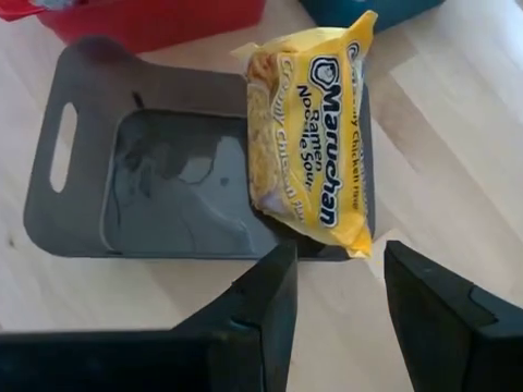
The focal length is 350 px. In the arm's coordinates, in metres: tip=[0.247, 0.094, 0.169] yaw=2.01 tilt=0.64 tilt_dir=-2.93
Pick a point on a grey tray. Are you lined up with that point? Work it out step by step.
Grey tray: pixel (132, 163)
Spot straight below the gripper: (290, 275)
Gap right in the image ≈ -0.129 m
Gap up in the image ≈ 0.086 m
Image right, in the arm's axes = (cos(yaw), sin(yaw)) = (cos(2.01), sin(2.01)) = (-0.425, 0.905)
Image up, in the arm's axes = (-sin(yaw), cos(yaw)) = (-0.905, -0.425)
Move = gap right · image right + gap up · image up = -0.129 · (-0.425, 0.905) + 0.086 · (-0.905, -0.425) = (-0.023, -0.153) m
New position = tip + move = (0.247, 0.094) + (-0.023, -0.153) = (0.224, -0.059) m
Length of the move = √((-0.023)² + (-0.153)²) = 0.155 m
Lined up (within 0.02 m)? 0.155 ≥ 0.02, so no
